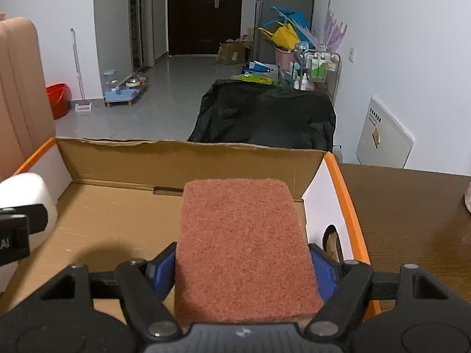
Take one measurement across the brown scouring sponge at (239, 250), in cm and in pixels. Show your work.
Physical size ≈ 6.2 cm
Edges: (176, 253), (307, 247)
Size in pixels = √((307 - 176)² + (253 - 247)²) = 131 px
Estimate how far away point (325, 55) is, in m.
1.53
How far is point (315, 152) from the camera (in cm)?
27.1
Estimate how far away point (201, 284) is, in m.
0.11
